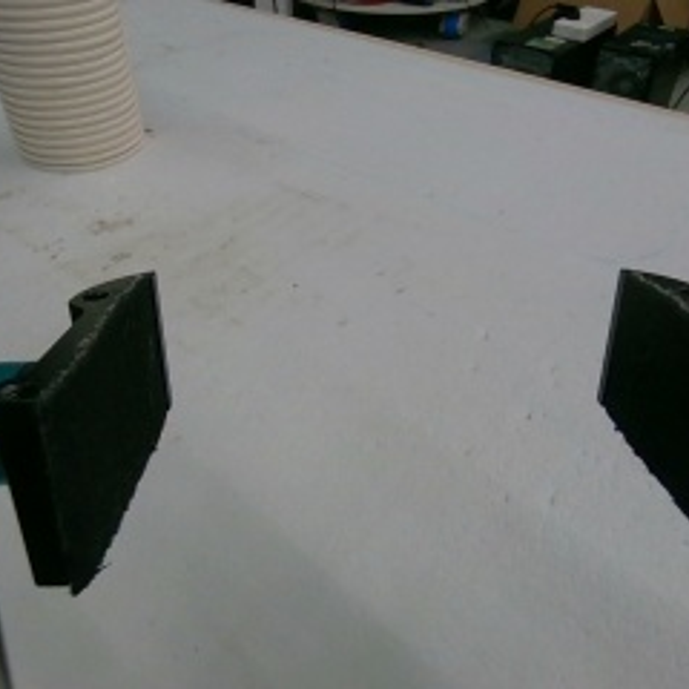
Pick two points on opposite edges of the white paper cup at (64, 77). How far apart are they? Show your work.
Physical span ≈ 6.6 cm
Edges: (0, 91), (126, 64)
Span in pixels = √((126 − 0)² + (91 − 64)²) = 129 px
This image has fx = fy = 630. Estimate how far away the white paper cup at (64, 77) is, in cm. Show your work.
Distance = focal length × physical span / span in pixels = 630 × 6.6 / 129 = 32.2 cm
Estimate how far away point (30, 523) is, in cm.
7.2
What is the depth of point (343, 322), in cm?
24.8
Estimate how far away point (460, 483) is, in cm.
19.0
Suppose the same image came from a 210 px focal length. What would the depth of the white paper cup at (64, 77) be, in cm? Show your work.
Distance = focal length × physical span / span in pixels = 210 × 6.6 / 129 = 10.7 cm
